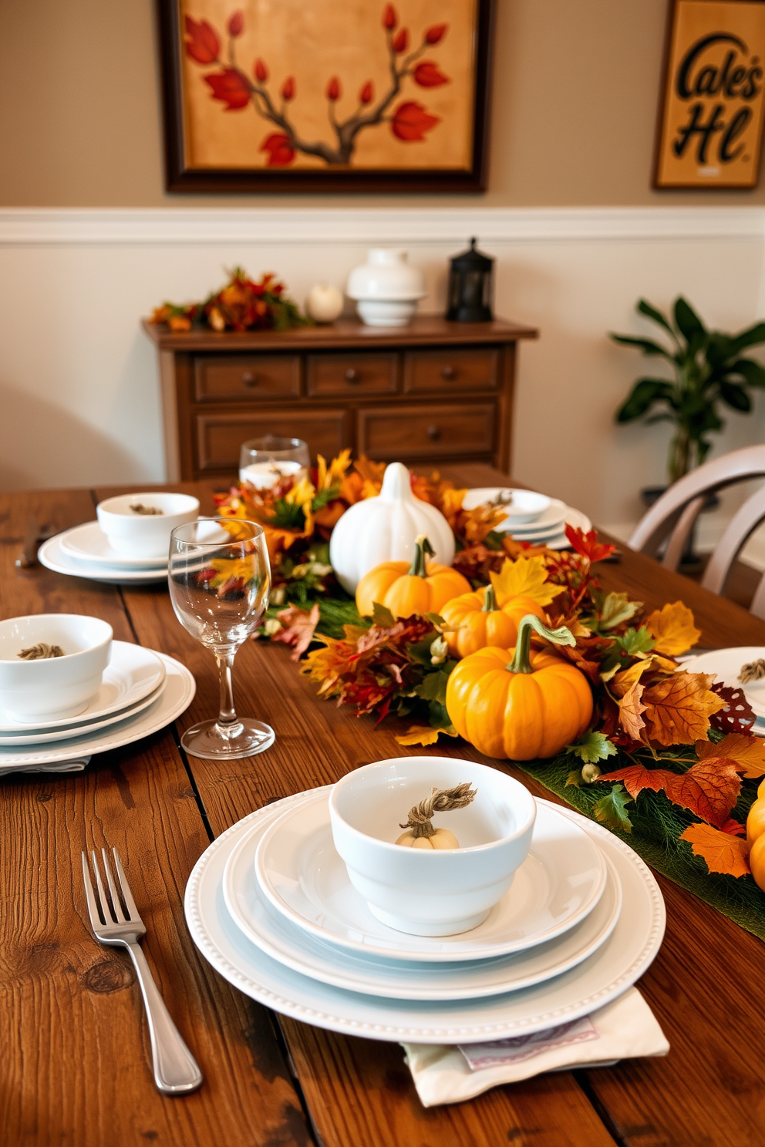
From the lens, the stacked white plate at column 406, row 977 is about 0.96 m away.
In camera coordinates, the clear stemmed glass at column 220, row 620 has a depth of 1.30 m.
Of the white bowl at column 430, row 872 and the spot at pixel column 228, row 608, the more remote from the camera is the spot at pixel column 228, row 608.
The silver fork at column 126, row 933 appears at a camera distance of 1.04 m.
Comparing the cloth napkin at column 537, row 1052 and the spot at pixel column 197, row 768, the smaller distance from the camera belongs to the cloth napkin at column 537, row 1052.
The distance between the lens and the spot at pixel column 566, row 758 is 1.30 m.
The camera is separated from the spot at pixel column 183, row 814 by 1.21 m.
